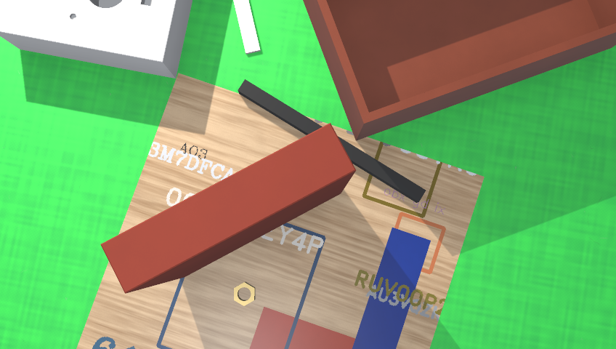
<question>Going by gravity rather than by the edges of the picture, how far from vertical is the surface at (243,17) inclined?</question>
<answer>90°</answer>
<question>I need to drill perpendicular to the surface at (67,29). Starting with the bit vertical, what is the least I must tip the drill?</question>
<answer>0°</answer>
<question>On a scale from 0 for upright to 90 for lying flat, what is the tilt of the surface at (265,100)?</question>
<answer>90°</answer>
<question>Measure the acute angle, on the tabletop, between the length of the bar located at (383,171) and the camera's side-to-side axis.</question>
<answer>32°</answer>
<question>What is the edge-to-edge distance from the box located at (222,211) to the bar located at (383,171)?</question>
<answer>0.013 metres</answer>
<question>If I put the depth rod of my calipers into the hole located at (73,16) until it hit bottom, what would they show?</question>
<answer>0.004 metres</answer>
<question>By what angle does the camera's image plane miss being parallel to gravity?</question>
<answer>84°</answer>
